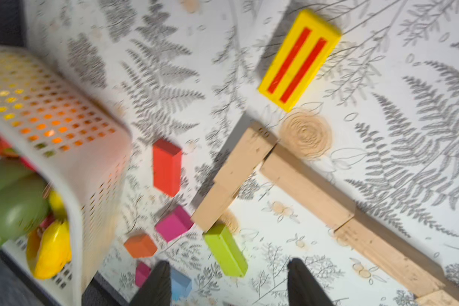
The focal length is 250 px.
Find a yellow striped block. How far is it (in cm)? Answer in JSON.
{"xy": [299, 59], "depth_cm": 16.1}
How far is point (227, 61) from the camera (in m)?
0.202
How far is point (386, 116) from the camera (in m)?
0.165
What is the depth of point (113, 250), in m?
0.497
